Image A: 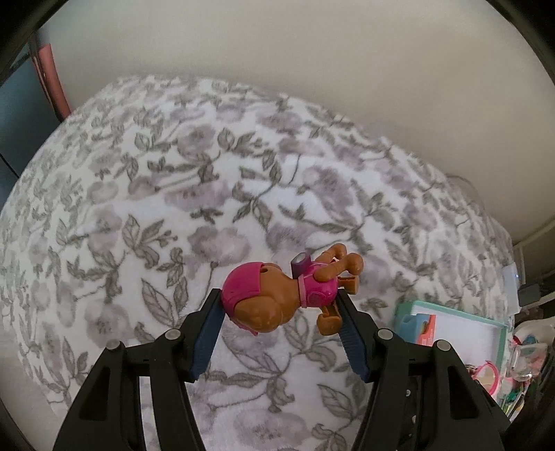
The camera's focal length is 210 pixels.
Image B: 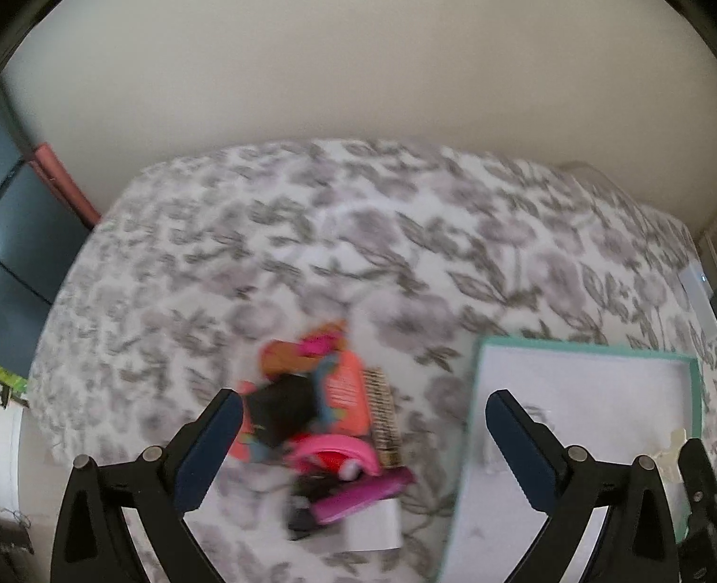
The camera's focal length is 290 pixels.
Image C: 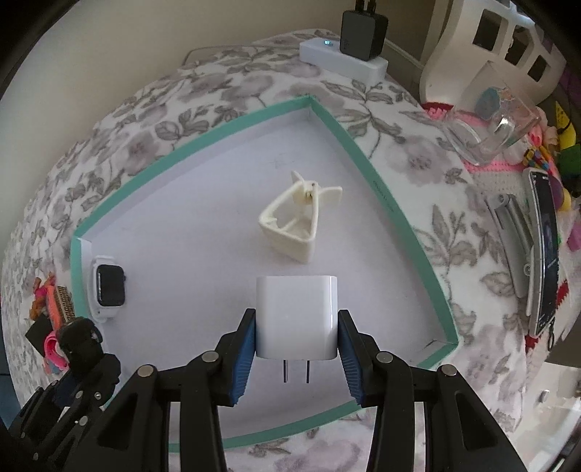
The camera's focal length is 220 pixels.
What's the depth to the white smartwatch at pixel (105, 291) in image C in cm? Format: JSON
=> {"value_cm": 14.1}
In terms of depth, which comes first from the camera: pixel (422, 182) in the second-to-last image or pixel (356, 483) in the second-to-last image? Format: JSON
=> {"value": "pixel (356, 483) in the second-to-last image"}
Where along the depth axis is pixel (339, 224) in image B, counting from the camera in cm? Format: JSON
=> {"value_cm": 33.5}
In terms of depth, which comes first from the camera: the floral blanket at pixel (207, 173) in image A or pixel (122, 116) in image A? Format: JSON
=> {"value": "floral blanket at pixel (207, 173) in image A"}
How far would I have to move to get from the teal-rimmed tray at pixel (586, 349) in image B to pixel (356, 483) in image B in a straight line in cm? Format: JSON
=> {"value_cm": 22.3}
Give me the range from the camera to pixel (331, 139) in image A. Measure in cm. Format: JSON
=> {"value_cm": 31.5}
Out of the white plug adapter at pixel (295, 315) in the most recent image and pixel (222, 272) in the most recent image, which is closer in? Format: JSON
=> {"value": "white plug adapter at pixel (295, 315) in the most recent image"}
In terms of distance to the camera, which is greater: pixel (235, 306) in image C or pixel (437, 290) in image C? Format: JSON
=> {"value": "pixel (235, 306) in image C"}
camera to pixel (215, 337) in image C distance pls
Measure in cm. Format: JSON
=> {"value_cm": 15.3}
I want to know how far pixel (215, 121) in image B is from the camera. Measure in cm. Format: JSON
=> {"value_cm": 48.4}
